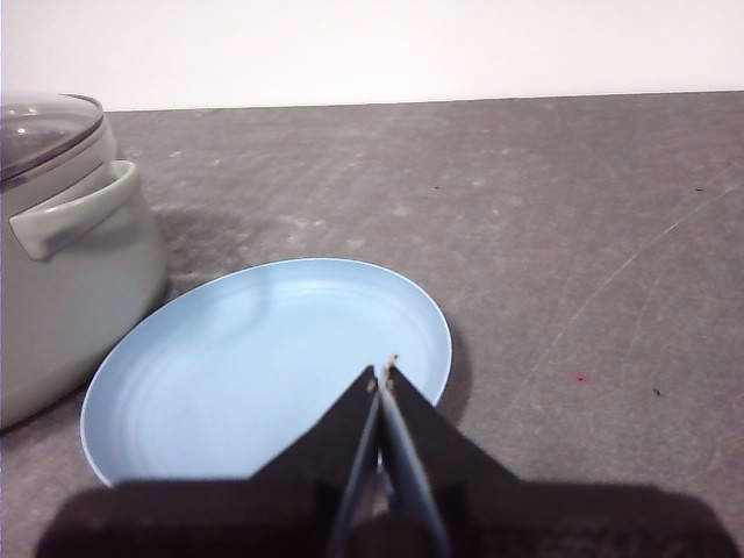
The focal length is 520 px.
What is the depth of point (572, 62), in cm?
67.4
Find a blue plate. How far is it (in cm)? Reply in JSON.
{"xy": [238, 365], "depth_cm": 32.4}
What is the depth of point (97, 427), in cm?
27.1
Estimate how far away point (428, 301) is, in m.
0.32
